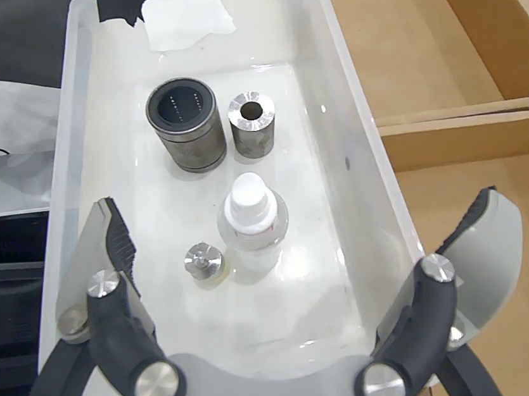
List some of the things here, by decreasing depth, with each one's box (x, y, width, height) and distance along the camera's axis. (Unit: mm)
- metal cylinder: [146, 78, 80, 95]; 259 mm
- metal cylinder: [227, 91, 49, 68]; 258 mm
- small metal knob: [184, 242, 41, 39]; 202 mm
- small metal knob: [421, 253, 34, 30]; 83 mm

